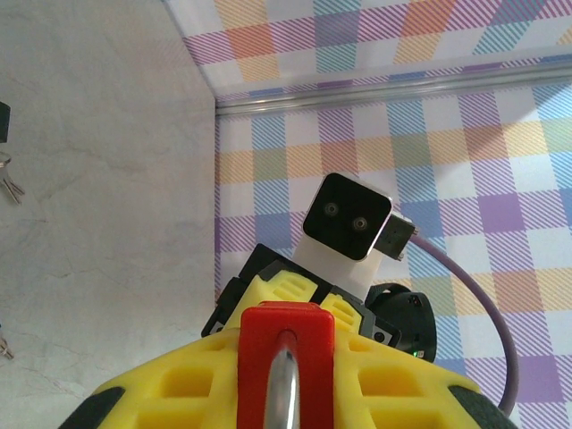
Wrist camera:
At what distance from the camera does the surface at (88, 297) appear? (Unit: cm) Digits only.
34.6
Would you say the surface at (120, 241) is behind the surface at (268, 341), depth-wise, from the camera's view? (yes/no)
Yes
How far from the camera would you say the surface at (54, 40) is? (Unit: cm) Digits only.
32.6
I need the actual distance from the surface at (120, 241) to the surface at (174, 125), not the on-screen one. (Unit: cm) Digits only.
26.5
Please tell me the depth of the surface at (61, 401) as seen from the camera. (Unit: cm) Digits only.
30.1
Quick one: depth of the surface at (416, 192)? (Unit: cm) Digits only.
83.7
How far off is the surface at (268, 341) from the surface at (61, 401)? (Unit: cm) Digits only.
32.2
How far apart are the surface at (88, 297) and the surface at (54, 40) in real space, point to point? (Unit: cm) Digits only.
24.7
